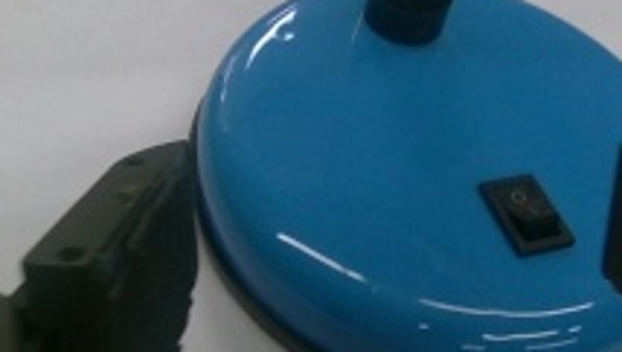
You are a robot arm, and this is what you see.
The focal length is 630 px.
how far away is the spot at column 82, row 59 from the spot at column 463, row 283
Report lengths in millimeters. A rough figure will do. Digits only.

138

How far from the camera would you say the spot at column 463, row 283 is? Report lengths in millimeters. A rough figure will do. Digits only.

137

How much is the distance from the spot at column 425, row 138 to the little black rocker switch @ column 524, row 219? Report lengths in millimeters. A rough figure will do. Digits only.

33

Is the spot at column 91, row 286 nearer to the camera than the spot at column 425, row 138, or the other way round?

spot at column 91, row 286

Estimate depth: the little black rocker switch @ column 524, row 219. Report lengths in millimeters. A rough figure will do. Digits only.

143

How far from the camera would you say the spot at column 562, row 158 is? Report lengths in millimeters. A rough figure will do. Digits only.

162

